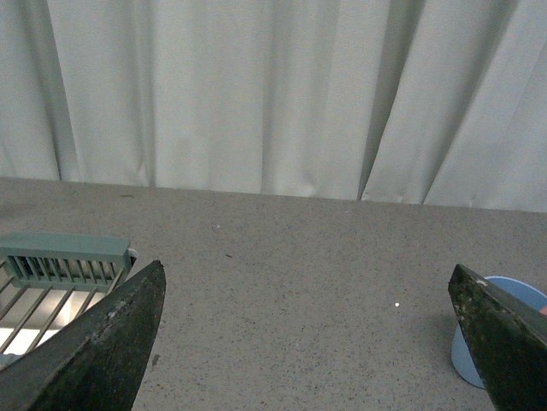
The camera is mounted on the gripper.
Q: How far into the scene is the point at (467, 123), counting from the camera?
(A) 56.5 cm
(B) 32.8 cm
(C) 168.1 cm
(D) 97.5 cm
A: (A)
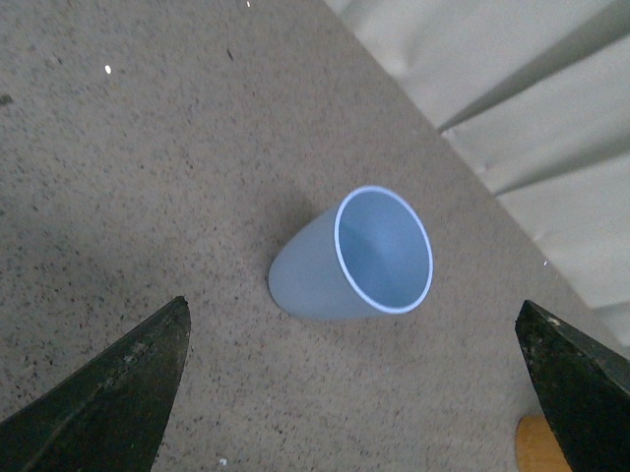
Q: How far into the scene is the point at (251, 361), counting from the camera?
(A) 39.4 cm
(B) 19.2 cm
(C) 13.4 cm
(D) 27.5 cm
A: (D)
